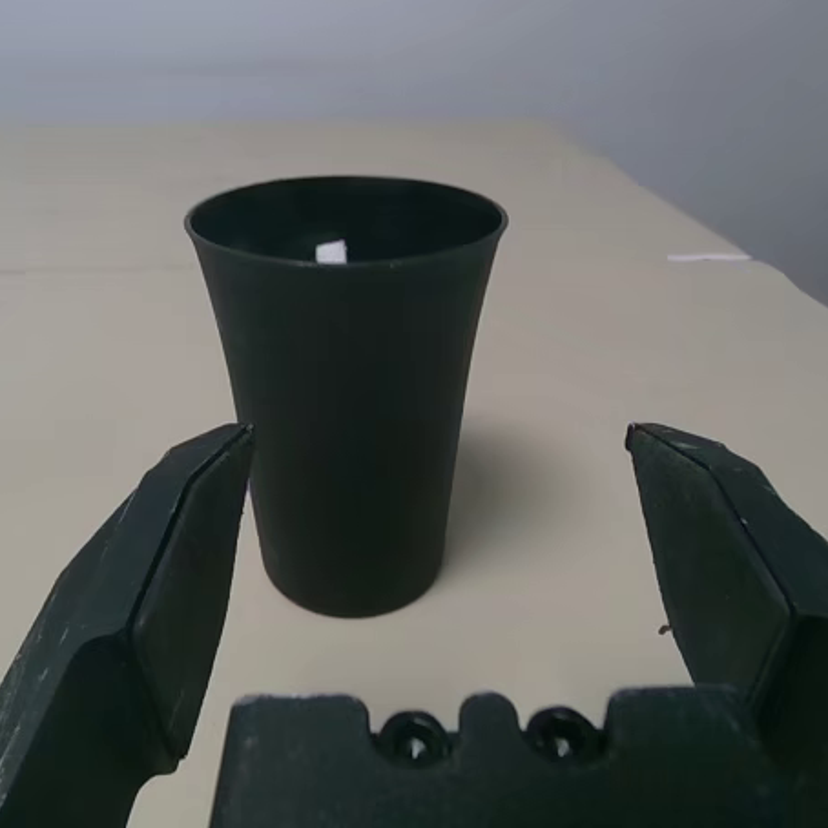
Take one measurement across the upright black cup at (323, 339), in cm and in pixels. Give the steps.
Real span ≈ 13.1 cm
Opposite edges: (276, 585), (355, 177)
Span in pixels = √((355 - 276)² + (585 - 177)²) = 416 px
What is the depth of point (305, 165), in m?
0.784
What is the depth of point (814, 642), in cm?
7.7
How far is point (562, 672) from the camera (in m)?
0.202
